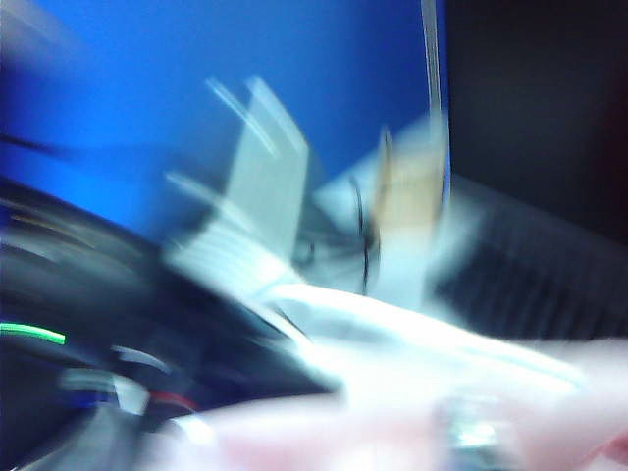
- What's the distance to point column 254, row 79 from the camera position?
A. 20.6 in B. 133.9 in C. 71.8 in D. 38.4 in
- A
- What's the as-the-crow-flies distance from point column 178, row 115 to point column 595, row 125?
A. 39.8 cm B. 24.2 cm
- A
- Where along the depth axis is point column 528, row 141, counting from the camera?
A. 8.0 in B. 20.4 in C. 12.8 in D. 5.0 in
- C
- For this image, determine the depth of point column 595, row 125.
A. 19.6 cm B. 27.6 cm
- B
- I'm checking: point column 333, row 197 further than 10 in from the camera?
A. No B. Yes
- B
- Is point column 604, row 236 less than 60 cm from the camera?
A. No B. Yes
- B
